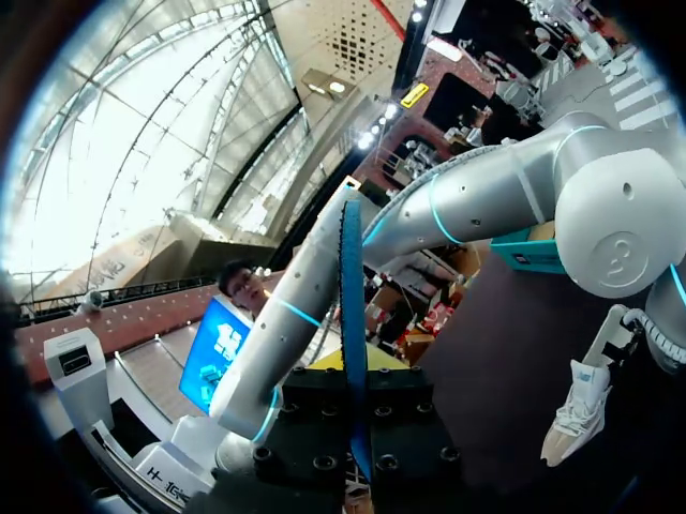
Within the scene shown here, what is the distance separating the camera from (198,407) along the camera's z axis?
1215mm

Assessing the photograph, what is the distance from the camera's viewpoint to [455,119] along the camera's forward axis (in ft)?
14.745

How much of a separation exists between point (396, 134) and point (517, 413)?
6711 mm

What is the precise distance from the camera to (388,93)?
16.413 feet

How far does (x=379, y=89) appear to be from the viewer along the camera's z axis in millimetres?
4925

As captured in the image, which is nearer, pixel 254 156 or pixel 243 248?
pixel 254 156

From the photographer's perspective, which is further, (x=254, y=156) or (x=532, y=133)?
(x=254, y=156)

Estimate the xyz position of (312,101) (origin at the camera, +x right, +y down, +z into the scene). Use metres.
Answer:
(-1.301, -4.553, 5.038)

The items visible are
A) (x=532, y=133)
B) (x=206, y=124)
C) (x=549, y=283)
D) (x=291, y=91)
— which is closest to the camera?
(x=549, y=283)

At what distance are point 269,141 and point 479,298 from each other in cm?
611.3

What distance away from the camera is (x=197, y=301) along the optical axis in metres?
3.283

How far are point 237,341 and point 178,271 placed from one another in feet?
14.015

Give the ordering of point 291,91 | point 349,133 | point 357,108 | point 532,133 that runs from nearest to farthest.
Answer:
point 532,133, point 291,91, point 357,108, point 349,133

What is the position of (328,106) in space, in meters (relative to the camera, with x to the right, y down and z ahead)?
(-0.847, -4.385, 5.159)

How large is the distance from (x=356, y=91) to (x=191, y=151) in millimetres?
4440

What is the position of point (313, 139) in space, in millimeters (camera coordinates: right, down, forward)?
(-1291, -3525, 5650)

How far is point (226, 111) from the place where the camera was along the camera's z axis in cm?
330.7

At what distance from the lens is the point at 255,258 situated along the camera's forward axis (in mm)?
6448

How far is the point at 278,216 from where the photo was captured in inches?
253.40

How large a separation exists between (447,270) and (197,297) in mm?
4173

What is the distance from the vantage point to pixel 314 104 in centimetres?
510.6

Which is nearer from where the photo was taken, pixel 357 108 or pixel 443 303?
pixel 443 303

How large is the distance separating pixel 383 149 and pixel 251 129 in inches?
147.53
